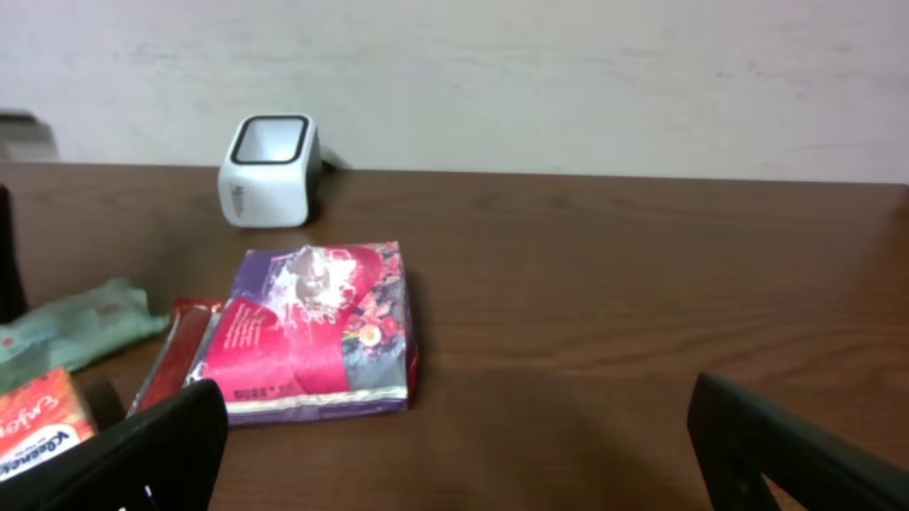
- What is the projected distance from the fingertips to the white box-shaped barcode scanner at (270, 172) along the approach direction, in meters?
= 0.368
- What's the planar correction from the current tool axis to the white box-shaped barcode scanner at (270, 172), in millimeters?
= left 178, down 43
